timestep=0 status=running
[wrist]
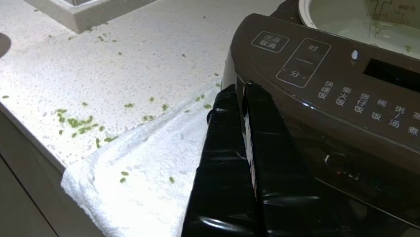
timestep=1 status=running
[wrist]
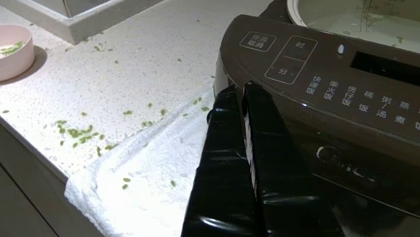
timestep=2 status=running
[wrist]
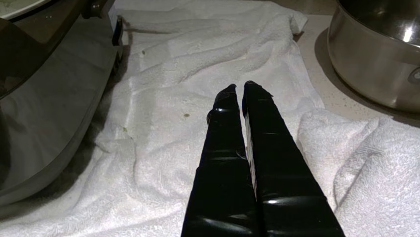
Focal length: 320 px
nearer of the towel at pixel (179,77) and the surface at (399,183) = surface at (399,183)
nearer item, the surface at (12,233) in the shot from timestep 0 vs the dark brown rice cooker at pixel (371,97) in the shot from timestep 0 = dark brown rice cooker at pixel (371,97) in the shot from timestep 0
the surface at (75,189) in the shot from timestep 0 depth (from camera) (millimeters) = 356
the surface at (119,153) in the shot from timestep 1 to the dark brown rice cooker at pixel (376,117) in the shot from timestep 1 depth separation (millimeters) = 230
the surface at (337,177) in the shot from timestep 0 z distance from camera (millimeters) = 176
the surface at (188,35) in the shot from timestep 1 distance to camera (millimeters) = 599
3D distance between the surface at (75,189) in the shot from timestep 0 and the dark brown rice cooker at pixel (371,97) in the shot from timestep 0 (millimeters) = 312
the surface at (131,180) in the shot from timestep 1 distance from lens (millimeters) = 364
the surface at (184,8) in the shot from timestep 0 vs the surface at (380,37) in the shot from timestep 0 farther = surface at (184,8) in the shot from timestep 0
